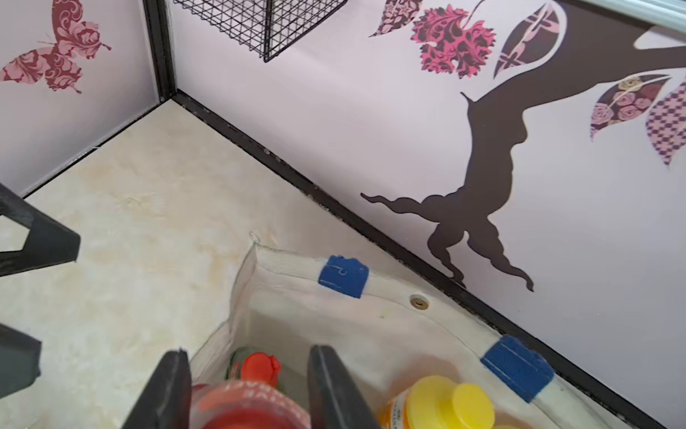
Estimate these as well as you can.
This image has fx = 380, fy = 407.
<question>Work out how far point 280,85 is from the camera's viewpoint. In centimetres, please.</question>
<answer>60.1cm, roughly.</answer>
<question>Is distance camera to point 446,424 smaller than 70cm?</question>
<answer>yes</answer>
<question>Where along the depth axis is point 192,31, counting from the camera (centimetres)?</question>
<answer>Around 61.4cm.</answer>
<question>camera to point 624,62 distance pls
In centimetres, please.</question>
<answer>The depth is 39.3cm.</answer>
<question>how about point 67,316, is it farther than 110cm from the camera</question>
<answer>no</answer>
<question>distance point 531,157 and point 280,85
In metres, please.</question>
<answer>The distance is about 0.354m.</answer>
